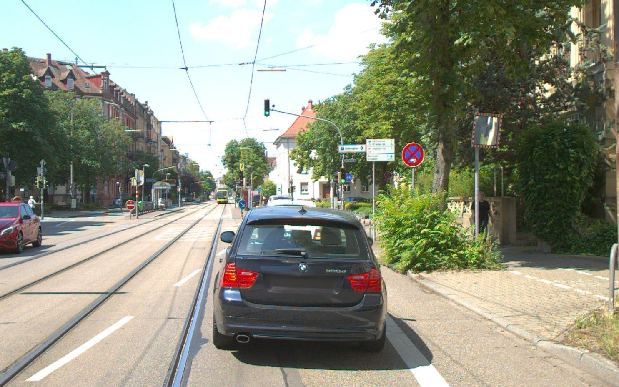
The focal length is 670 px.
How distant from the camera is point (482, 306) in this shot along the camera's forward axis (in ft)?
33.5

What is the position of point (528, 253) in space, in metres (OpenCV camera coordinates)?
(5.69, 1.50, 17.79)

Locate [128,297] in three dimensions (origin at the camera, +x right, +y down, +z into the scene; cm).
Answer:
(-281, 154, 1034)

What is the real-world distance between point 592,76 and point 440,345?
62.3ft

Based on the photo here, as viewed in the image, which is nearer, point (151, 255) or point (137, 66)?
point (151, 255)

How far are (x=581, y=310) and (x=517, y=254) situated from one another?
837 centimetres

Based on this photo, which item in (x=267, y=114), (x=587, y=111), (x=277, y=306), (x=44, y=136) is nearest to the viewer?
(x=277, y=306)

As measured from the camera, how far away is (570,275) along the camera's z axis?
517 inches

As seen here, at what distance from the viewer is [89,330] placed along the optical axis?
7661mm

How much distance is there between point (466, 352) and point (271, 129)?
6431 centimetres

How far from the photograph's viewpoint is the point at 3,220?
64.0 feet

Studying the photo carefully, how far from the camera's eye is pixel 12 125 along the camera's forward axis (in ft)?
174

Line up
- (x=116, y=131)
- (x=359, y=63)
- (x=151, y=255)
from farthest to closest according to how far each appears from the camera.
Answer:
(x=116, y=131)
(x=359, y=63)
(x=151, y=255)

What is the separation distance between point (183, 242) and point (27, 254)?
5389mm

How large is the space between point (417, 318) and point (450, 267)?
19.2 ft

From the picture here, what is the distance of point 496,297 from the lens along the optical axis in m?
11.1

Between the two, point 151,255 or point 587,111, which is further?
point 587,111

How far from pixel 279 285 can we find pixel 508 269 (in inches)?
369

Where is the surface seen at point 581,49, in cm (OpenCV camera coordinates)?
(982, -497, 2479)

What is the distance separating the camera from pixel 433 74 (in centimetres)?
1547

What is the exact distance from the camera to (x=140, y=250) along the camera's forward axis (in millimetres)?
19656

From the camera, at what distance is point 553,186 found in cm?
1731

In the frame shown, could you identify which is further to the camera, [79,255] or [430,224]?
[79,255]
